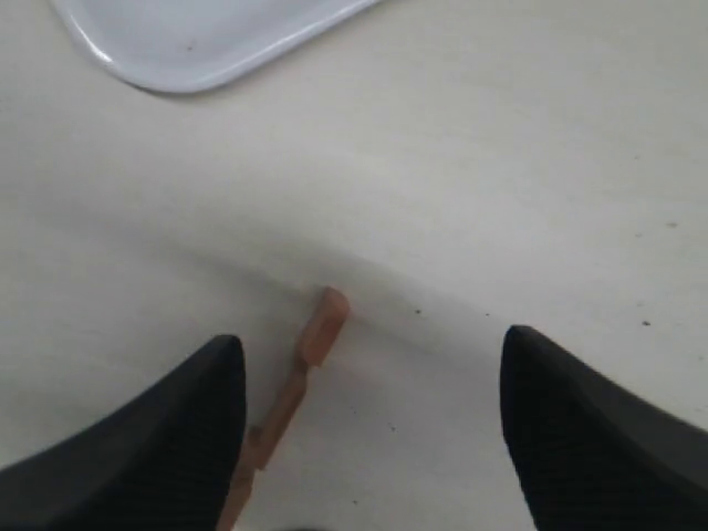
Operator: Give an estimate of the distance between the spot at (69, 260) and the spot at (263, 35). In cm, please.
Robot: 9.2
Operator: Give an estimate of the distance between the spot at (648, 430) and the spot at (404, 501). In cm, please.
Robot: 13.0
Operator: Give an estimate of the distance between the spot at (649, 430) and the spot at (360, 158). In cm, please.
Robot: 12.4
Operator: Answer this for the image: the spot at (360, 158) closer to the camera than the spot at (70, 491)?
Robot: nope
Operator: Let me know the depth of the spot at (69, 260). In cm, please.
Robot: 17.0
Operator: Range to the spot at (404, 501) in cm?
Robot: 18.6
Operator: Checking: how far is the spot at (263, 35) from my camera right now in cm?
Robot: 17.1
